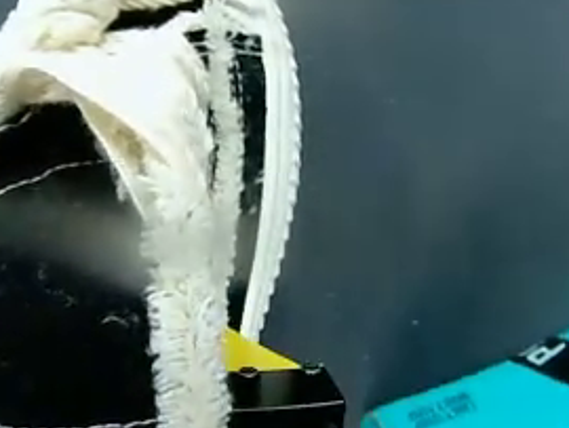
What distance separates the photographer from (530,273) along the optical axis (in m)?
0.299

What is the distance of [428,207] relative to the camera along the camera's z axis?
269mm

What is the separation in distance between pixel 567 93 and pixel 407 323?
0.216 m

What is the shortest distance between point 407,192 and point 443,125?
4.9cm

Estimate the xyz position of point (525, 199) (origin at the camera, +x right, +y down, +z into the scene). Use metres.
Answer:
(0.177, -0.006, 0.289)

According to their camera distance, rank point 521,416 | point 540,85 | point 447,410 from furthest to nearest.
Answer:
point 540,85 → point 447,410 → point 521,416

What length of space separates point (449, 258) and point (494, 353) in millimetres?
95

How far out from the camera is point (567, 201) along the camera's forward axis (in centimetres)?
30.2

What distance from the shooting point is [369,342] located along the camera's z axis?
271 millimetres

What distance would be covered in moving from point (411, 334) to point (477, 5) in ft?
0.730

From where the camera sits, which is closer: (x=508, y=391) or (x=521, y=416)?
(x=521, y=416)

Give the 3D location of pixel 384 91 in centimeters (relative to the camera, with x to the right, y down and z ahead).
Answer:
(6.1, -7.0, 25.3)

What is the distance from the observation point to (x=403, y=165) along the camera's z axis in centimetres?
26.1

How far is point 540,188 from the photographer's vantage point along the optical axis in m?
0.292

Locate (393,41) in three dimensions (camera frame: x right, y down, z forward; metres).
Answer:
(0.069, -0.102, 0.251)

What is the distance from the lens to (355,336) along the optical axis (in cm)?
26.8

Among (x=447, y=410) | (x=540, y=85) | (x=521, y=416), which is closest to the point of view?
(x=521, y=416)

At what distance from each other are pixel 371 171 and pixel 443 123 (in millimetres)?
60

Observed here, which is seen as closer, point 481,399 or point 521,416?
point 521,416

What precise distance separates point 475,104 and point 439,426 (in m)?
0.203

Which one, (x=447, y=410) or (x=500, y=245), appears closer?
(x=447, y=410)

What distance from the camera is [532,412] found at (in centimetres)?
23.1

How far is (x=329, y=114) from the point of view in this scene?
0.808 feet
